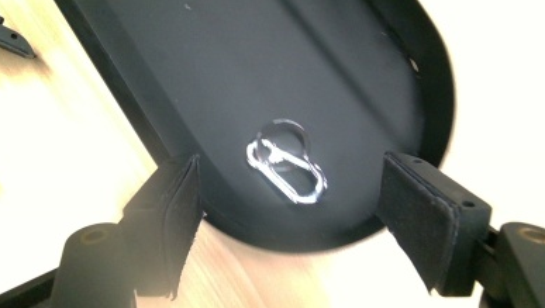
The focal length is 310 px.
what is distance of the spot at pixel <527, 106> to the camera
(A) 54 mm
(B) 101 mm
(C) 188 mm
(C) 188 mm
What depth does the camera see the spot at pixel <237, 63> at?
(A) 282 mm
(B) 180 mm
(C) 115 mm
(B) 180 mm
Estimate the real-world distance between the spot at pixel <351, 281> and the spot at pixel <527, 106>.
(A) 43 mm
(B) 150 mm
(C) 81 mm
(B) 150 mm
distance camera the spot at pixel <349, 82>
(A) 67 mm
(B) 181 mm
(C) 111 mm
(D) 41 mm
(B) 181 mm
